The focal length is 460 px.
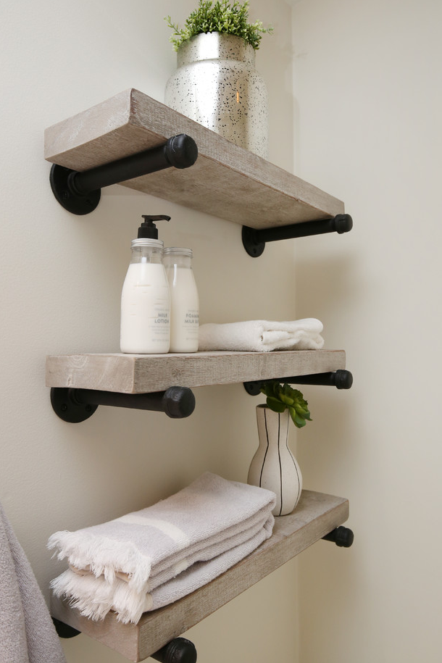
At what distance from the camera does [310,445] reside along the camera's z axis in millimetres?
1164

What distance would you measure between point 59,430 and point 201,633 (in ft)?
1.72

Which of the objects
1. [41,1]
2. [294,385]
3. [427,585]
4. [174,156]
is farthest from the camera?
[294,385]

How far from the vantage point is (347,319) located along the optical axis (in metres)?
1.10

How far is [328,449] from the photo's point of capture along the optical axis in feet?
3.69

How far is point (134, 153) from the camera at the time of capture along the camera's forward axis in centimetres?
58

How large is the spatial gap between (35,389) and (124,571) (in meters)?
0.26

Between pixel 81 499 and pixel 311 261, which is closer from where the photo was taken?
pixel 81 499

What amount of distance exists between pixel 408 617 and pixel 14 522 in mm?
845

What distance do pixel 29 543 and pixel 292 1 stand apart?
53.8 inches

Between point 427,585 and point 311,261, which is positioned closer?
point 427,585

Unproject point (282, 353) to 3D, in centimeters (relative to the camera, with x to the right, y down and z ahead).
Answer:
(10, 4, 75)

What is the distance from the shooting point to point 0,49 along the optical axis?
1.94 feet

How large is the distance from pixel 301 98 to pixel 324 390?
75 centimetres

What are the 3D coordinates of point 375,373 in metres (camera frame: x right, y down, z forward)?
(0.35, 0.10, 1.05)

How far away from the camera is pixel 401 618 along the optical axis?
98 centimetres

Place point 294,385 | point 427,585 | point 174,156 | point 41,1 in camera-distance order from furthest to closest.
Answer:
point 294,385 > point 427,585 > point 41,1 > point 174,156

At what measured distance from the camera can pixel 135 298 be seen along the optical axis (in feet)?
1.88

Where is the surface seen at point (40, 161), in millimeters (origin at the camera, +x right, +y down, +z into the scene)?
(-242, -229, 632)

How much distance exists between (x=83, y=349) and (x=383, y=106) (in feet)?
2.85

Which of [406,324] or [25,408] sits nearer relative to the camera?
[25,408]

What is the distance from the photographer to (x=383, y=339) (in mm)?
1039

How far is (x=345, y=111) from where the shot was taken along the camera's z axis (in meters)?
1.12
